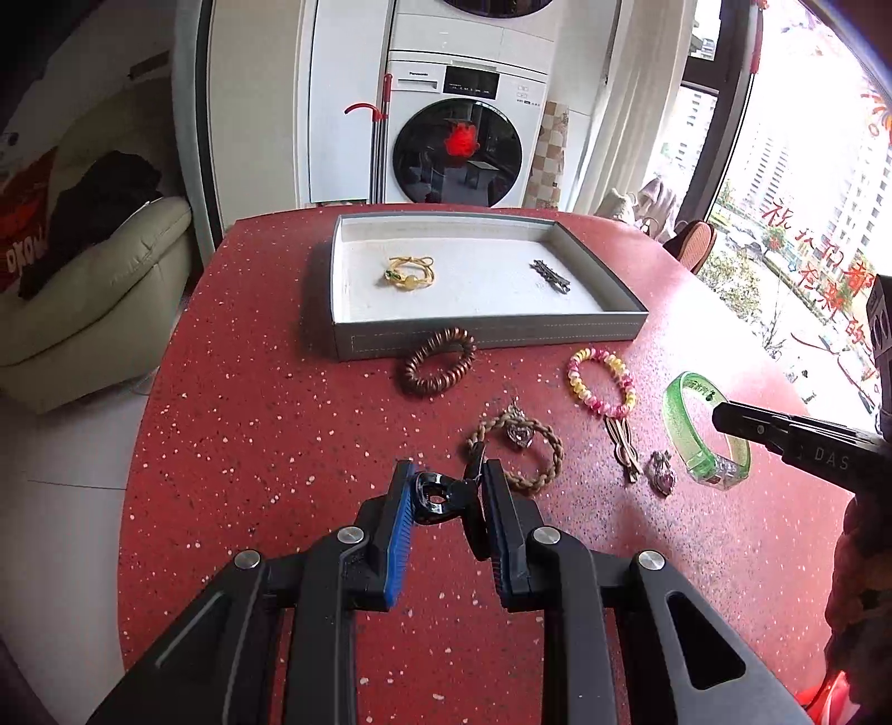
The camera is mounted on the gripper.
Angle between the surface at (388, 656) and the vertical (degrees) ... 90
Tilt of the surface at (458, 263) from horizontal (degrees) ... 1
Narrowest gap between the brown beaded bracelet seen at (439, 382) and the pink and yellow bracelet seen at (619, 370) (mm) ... 80
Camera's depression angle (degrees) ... 45
